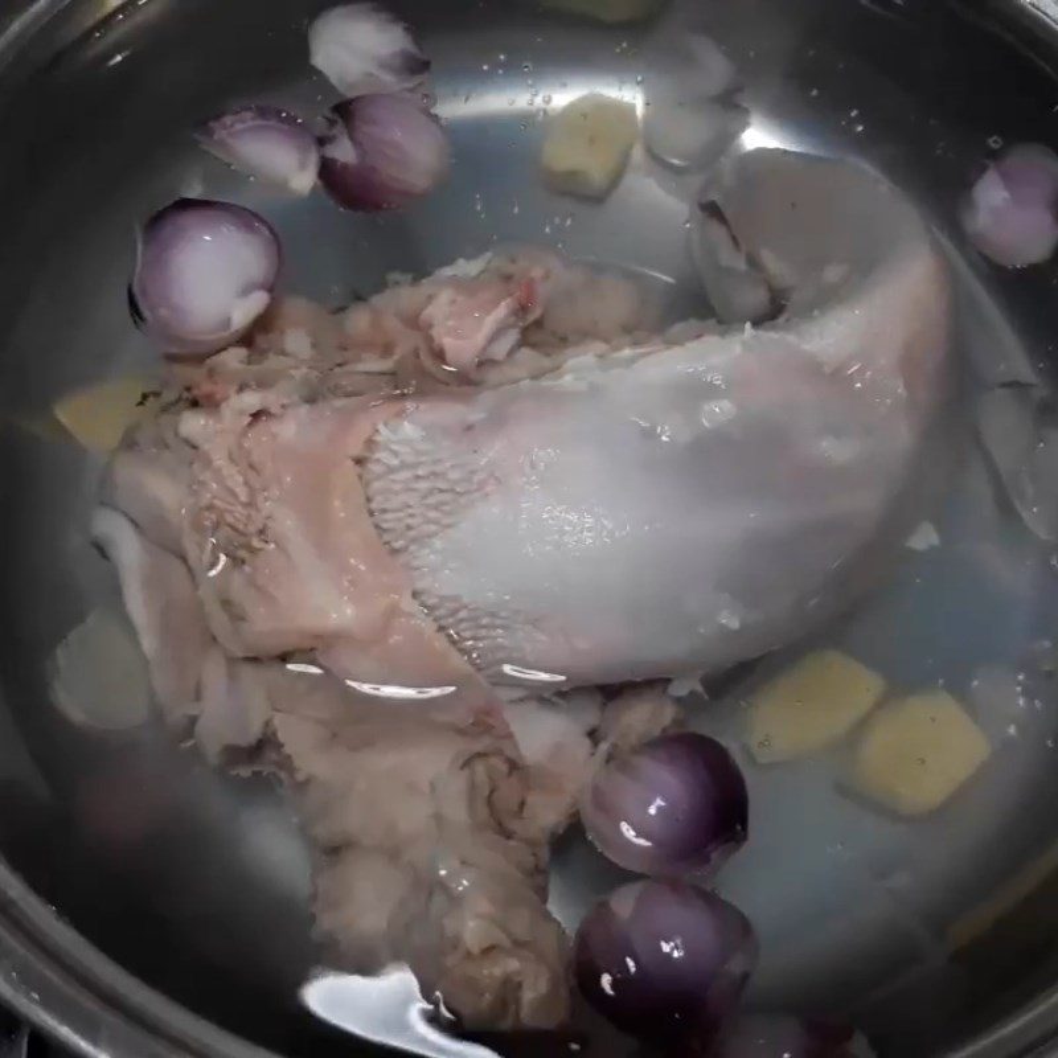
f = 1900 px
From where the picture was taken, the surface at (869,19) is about 53.0 centimetres away.
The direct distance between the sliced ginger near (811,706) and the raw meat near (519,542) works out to 10.5 centimetres.
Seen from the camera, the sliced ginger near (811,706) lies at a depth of 47.5 centimetres.
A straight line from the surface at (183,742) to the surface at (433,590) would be 8.6 centimetres long.
